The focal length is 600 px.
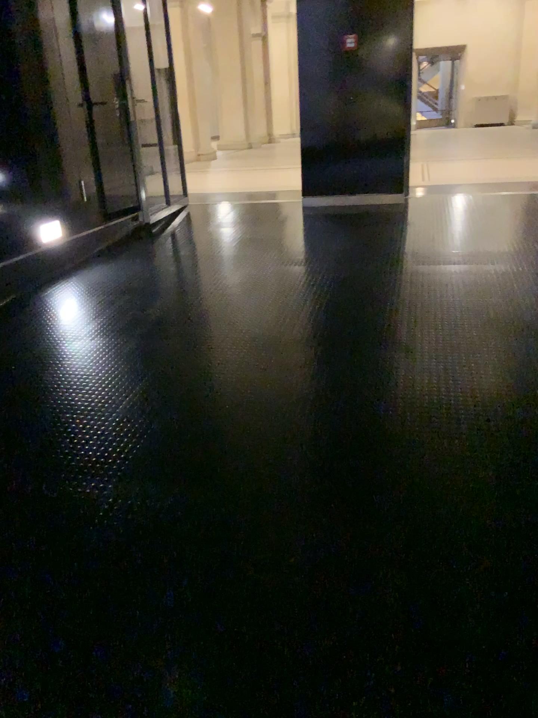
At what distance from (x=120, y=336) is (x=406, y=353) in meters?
1.56

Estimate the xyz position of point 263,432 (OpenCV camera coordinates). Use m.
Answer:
(-0.02, 0.32, 2.33)

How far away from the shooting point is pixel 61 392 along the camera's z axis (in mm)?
2725

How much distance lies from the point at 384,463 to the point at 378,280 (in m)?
1.97

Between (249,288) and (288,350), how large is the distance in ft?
3.34

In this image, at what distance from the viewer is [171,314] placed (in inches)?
142

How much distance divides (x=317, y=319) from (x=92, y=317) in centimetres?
136

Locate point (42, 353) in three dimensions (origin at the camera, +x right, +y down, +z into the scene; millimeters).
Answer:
(-1184, 12, 3125)

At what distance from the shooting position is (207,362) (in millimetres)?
2938

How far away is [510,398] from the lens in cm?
245

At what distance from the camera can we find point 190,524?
1.88 m

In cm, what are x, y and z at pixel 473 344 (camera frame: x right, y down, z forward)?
(101, -3, 293)

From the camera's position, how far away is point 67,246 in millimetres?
4562

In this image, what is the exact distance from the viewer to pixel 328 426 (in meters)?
2.33

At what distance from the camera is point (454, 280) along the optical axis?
3.76m

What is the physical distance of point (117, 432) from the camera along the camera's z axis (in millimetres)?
2406
